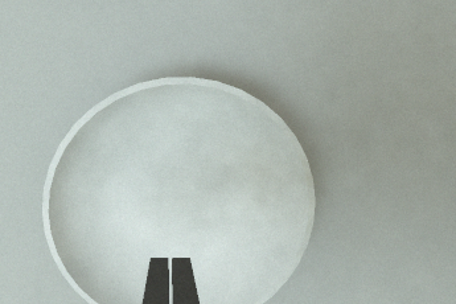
Prompt: Tell me the along-axis distance from the gripper's tips to the bowl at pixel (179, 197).
[A] 9.1cm [B] 17.1cm [C] 61.0cm [D] 32.3cm
Response: [A] 9.1cm

Prompt: How far past the fingertips, in the pointing direction, is pixel (452, 185)?
[A] 5.2cm [B] 10.0cm
Response: [B] 10.0cm

Prompt: For the fingers to point straight at the bowl, how much horizontal and vertical travel is needed?
Response: 0.5cm to the right / 0.1cm up

